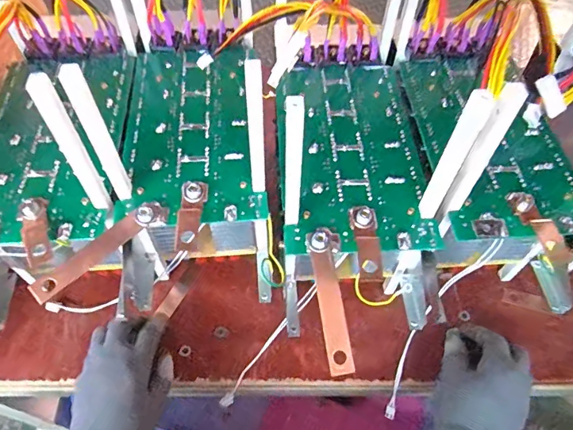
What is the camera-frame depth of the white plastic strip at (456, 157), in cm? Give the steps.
Edges: (487, 90), (423, 218)
Actual span across the line of sight ≈ 10.7 cm
Span in the image = √((487 - 423)² + (218 - 90)²) = 143 px
Focal length ≈ 440 px
Depth = focal length · actual span / span in the image = 440 · 10.7 / 143 = 32.9 cm
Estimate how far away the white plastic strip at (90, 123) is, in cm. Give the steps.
Edges: (65, 64), (130, 198)
Actual span across the line of sight ≈ 11.3 cm
Span in the image = √((130 - 65)² + (198 - 64)²) = 149 px
Depth = focal length · actual span / span in the image = 440 · 11.3 / 149 = 33.4 cm
